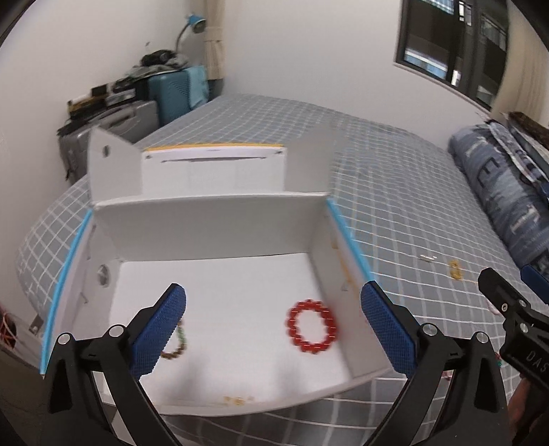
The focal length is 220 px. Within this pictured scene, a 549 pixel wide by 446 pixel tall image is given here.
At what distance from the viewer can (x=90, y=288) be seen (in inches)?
7.62

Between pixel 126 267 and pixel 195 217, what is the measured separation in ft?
0.529

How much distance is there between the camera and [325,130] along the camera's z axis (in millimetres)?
304

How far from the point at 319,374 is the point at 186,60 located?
1327 mm

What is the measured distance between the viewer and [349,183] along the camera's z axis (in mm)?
595

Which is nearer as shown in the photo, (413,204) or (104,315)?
(104,315)

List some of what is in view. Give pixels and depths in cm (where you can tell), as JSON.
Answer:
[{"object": "red bead bracelet", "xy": [311, 326]}, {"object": "white open box", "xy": [217, 219], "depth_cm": 28.4}, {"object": "green-brown bead bracelet", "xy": [177, 342]}]

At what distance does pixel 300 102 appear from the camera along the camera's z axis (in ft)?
3.566

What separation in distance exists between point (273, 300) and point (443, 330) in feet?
1.007

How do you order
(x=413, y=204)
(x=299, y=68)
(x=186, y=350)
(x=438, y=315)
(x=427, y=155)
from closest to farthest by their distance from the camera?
1. (x=186, y=350)
2. (x=438, y=315)
3. (x=413, y=204)
4. (x=427, y=155)
5. (x=299, y=68)

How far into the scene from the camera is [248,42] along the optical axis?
0.925 m

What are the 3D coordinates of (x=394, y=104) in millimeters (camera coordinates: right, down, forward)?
(658, -649, 932)

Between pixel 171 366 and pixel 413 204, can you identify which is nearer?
pixel 171 366

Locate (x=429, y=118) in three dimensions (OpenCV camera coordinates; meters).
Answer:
(0.872, -0.590, 0.895)

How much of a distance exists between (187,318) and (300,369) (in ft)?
0.533

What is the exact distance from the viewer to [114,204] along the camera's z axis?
0.229 m

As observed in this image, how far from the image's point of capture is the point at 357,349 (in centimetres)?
21.4

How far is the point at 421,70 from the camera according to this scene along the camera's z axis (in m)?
0.748
